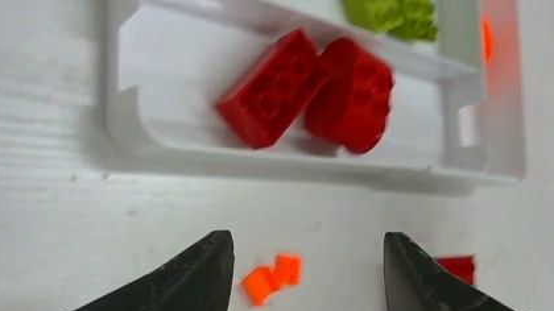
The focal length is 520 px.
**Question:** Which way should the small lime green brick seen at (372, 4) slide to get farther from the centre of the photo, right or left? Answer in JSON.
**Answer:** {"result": "right"}

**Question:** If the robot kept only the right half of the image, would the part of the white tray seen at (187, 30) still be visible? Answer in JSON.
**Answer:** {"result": "no"}

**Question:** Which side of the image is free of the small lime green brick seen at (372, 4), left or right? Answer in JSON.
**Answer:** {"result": "left"}

